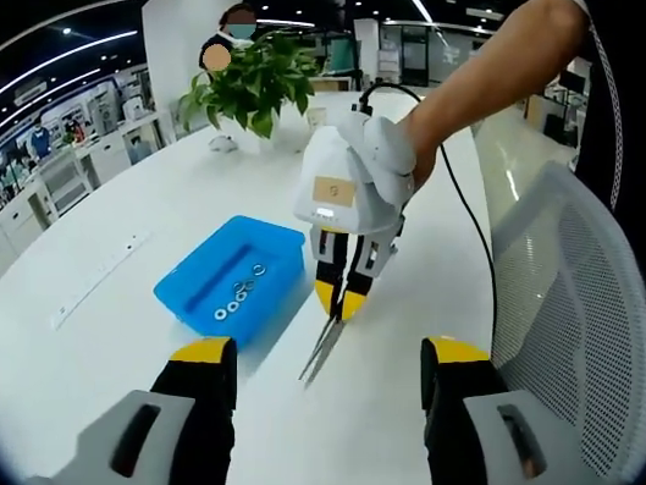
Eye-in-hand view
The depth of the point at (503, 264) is 32.9 centimetres.
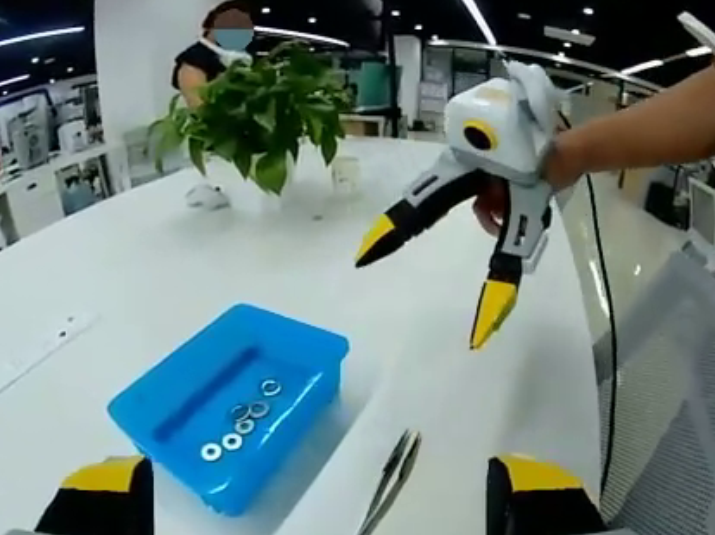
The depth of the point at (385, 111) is 177.7 centimetres.
